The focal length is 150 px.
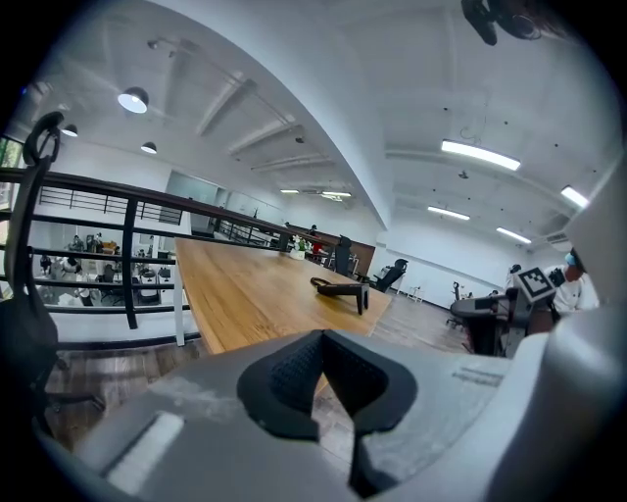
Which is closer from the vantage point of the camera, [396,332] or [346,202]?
[396,332]

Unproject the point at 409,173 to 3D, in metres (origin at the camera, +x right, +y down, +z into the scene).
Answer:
(2.431, -2.075, 3.164)

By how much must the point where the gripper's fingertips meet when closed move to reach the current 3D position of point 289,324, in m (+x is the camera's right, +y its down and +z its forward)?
(-0.070, 0.114, 0.218)

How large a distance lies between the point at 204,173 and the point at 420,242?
27.460 feet

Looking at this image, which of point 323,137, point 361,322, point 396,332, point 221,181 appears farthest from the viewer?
point 221,181

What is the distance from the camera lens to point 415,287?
173.81 inches

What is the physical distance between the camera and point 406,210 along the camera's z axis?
184.83 inches

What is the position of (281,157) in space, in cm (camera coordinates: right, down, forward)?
(-120.7, -342.9, 467.0)

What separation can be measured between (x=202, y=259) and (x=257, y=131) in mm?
4839

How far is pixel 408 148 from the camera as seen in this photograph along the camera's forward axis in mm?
2489

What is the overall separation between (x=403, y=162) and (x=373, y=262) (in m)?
3.451

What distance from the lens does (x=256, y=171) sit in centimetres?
589.0

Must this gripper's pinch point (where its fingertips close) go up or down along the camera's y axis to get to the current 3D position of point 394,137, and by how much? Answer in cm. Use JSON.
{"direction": "up", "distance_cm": 244.2}

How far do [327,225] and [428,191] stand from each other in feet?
12.602

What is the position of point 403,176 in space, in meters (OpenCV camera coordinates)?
(2.403, -2.104, 3.459)

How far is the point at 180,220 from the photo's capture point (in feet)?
14.387

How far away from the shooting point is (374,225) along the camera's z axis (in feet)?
17.244

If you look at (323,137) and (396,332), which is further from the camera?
(396,332)

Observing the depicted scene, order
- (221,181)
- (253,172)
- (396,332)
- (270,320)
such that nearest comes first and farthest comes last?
(270,320) < (396,332) < (221,181) < (253,172)

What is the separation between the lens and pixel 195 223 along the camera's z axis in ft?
16.517

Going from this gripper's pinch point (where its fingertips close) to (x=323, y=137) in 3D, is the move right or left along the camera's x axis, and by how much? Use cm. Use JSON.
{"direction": "right", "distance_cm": 8.7}

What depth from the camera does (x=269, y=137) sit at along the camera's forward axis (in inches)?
142.97

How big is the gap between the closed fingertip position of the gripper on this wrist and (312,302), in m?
0.396

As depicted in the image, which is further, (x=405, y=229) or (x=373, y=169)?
(x=405, y=229)

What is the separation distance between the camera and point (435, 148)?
210.1cm

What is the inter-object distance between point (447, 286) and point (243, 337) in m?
5.861

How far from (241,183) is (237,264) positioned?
6640 millimetres
